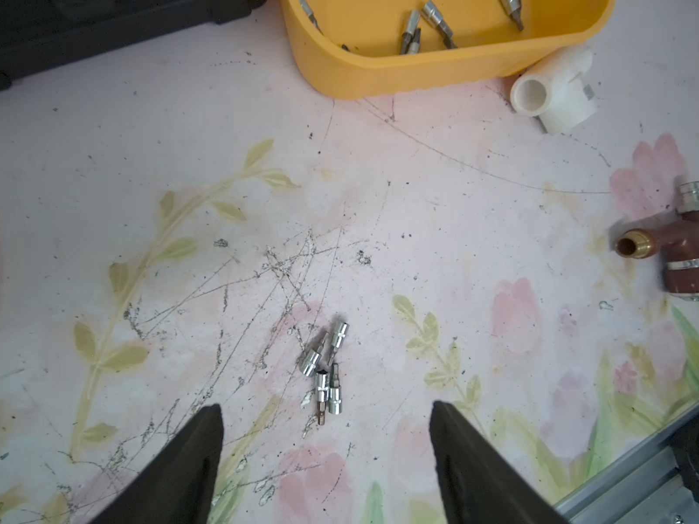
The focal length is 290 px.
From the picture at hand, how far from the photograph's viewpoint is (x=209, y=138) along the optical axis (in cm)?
20.7

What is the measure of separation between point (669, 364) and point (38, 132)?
581 millimetres

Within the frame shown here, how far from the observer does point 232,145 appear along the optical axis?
0.693ft

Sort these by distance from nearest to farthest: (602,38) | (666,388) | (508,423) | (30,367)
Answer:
(30,367) < (508,423) < (602,38) < (666,388)

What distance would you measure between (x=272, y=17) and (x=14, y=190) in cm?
21.2

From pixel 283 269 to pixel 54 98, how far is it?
0.615 ft

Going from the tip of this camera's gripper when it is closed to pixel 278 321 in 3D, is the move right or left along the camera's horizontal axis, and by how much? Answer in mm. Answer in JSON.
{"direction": "left", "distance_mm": 47}

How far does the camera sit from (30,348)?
17.6 centimetres

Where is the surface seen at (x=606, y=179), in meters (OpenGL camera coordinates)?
(0.251, 0.077, -0.310)

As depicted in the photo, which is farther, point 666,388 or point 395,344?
point 666,388

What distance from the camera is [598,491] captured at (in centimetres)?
30.5

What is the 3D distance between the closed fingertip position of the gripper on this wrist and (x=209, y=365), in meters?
0.15

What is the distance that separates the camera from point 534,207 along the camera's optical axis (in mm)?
286

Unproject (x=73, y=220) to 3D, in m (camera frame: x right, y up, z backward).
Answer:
(-0.187, 0.026, -0.183)

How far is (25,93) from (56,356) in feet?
0.54

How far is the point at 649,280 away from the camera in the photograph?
324 mm

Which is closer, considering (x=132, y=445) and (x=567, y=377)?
(x=132, y=445)

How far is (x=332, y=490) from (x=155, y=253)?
0.21 metres

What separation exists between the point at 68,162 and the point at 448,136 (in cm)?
28.9

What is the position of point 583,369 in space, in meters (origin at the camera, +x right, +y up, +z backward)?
(0.221, -0.096, -0.301)

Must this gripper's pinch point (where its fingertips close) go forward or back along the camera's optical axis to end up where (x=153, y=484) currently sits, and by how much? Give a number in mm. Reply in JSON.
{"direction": "back", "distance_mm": 35}

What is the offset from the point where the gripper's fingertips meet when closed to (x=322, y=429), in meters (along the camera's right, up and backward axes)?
(-0.014, -0.074, -0.135)

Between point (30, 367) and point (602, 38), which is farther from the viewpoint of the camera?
point (602, 38)

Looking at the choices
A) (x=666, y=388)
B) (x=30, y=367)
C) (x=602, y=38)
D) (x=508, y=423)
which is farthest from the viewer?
(x=666, y=388)

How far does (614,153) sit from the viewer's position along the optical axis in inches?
12.30

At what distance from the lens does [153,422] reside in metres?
0.20

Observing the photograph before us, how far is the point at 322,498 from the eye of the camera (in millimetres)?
231
